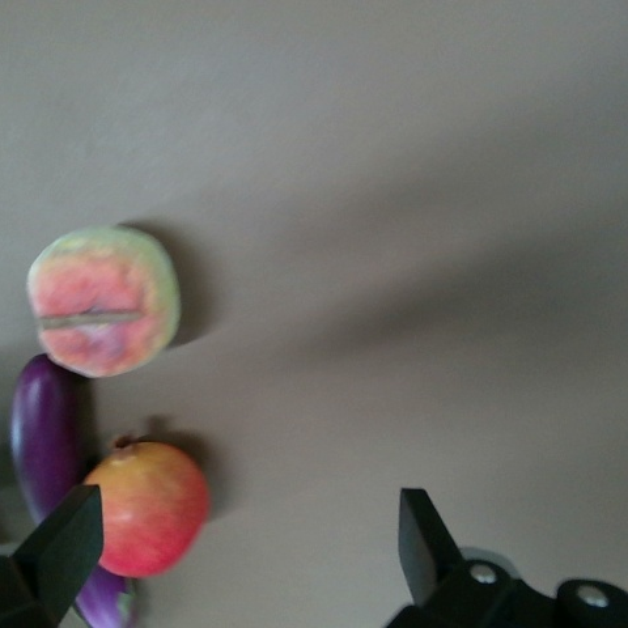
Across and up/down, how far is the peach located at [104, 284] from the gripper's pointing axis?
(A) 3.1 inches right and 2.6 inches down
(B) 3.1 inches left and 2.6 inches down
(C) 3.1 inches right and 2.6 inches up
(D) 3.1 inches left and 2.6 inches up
(D) 3.1 inches left and 2.6 inches up
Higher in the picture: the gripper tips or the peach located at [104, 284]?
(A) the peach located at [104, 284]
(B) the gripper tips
(A) the peach located at [104, 284]
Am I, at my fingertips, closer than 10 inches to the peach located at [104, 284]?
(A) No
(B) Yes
(B) Yes
